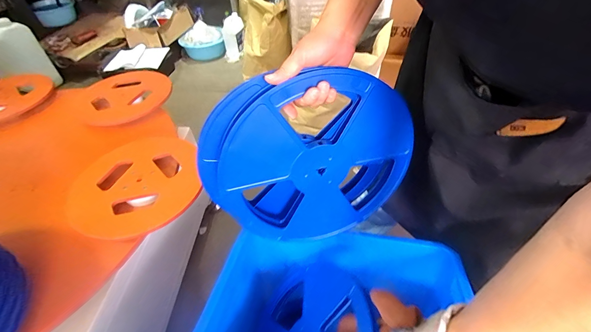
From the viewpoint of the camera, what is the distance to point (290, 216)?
52.0 cm

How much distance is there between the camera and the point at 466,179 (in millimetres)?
439

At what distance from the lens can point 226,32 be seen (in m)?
2.104

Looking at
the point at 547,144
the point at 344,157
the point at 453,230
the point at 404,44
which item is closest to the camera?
the point at 547,144

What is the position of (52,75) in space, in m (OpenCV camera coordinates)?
(-1.743, -0.650, 2.049)

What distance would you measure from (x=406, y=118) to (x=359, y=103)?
92 millimetres

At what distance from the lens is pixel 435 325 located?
37.0 cm

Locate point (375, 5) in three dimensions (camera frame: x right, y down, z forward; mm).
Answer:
(103, -207, 368)

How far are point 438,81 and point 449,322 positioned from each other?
309 mm

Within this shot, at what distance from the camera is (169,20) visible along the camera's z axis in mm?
2156

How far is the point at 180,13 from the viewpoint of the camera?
2231 mm

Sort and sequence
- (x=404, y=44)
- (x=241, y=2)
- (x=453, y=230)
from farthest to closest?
(x=241, y=2) > (x=404, y=44) > (x=453, y=230)

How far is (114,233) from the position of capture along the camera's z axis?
53.3 centimetres

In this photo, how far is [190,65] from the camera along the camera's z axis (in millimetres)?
2111

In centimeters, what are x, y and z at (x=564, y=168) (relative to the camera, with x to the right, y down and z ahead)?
(31.8, 0.3, 33.8)

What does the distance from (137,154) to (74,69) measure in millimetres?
2034

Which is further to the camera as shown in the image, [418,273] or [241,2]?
[241,2]

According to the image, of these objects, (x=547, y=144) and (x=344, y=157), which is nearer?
(x=547, y=144)

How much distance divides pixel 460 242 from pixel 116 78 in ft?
3.430

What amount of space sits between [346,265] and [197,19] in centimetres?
234.7

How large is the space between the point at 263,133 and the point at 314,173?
11.1 centimetres

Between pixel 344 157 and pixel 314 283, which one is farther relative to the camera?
pixel 314 283

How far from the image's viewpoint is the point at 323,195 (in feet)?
1.660
